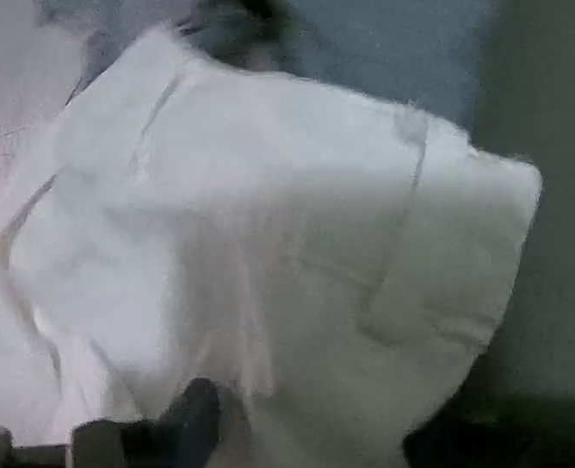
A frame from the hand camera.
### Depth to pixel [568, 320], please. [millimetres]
Roughly 141mm.

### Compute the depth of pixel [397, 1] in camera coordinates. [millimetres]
Roughly 163mm.

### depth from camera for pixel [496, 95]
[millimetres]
Roughly 183mm.

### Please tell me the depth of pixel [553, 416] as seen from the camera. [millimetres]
Roughly 136mm.

